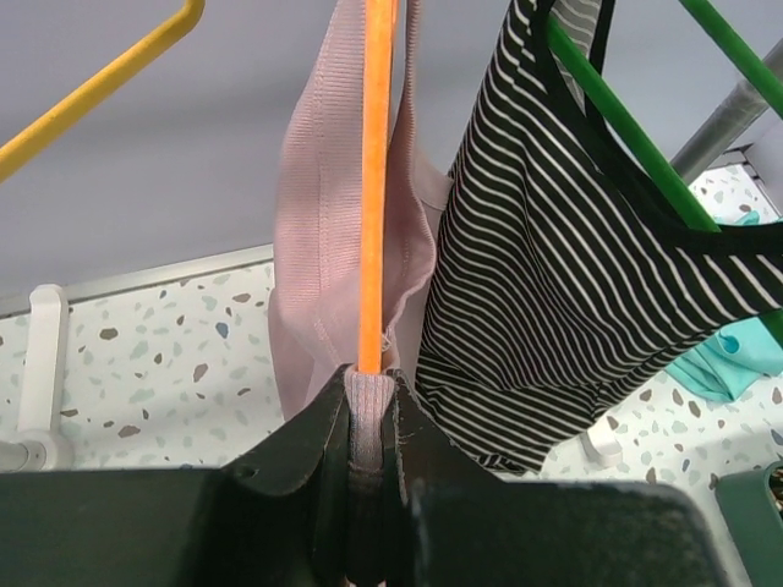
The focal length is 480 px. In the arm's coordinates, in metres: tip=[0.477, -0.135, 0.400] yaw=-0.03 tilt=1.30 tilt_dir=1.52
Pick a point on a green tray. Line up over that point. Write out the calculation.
Green tray: pixel (746, 502)
Spot straight below the gripper: (372, 376)
Error right in the picture: about 0.021 m
Error up in the picture: about -0.041 m
Picture right, in the arm's axes = (cos(yaw), sin(yaw)) = (cos(-0.03), sin(-0.03)) = (1.000, -0.030)
Picture up, in the arm's axes = (-sin(yaw), cos(yaw)) = (0.030, 1.000)
Move = error right * picture right + error up * picture up = 0.021 * (1.000, -0.030) + (-0.041) * (0.030, 1.000) = (0.020, -0.042) m
Goal = tip + move = (0.477, -0.135) + (0.020, -0.042) = (0.497, -0.177) m
Distance to move = sqrt(0.020^2 + (-0.042)^2) = 0.047 m
Already lined up (within 0.02 m)? 0.047 >= 0.02, so no
